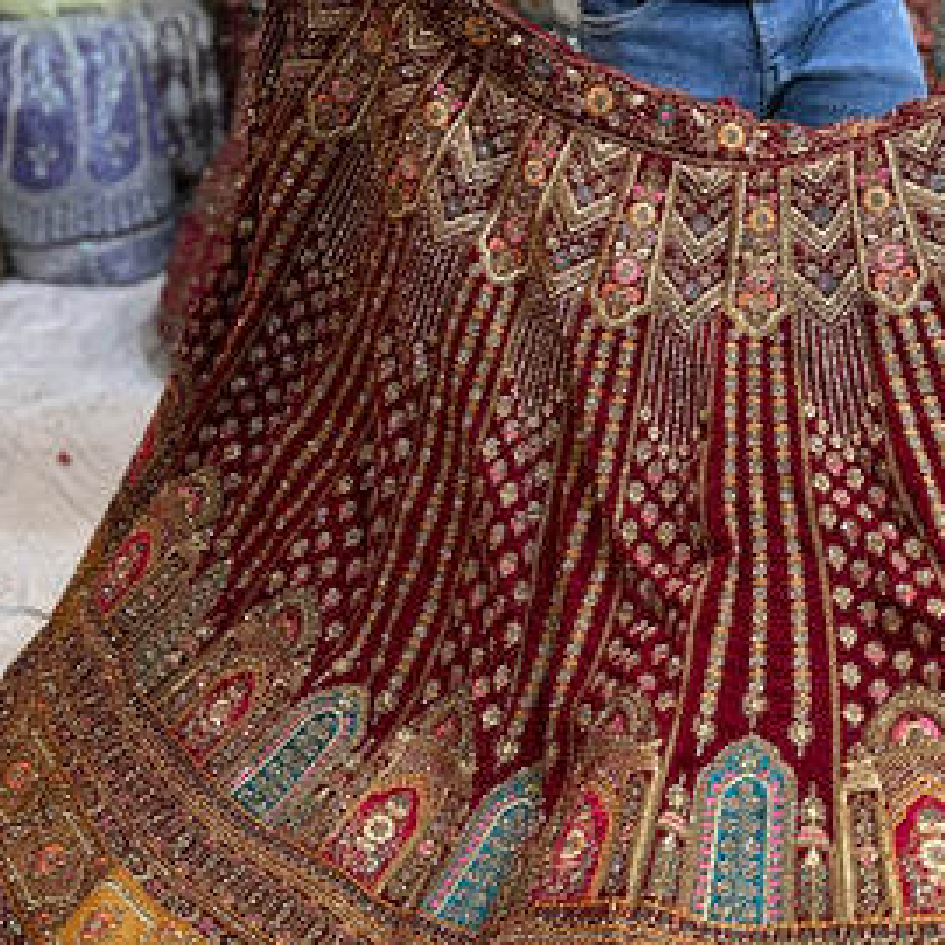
<question>Give me the depth of the blue jeans. Use m. Round it. Leave out the unit.</question>
<answer>2.4</answer>
